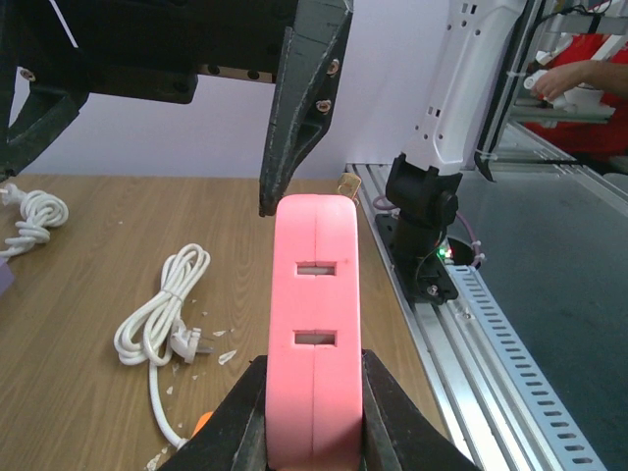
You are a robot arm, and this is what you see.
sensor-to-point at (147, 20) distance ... 16.2 centimeters
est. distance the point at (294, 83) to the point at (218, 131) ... 65.7 centimeters
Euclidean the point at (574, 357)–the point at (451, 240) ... 22.9 centimeters
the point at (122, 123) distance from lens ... 71.5 centimeters
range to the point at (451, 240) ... 60.5 centimeters
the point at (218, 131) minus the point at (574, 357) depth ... 30.8 centimeters
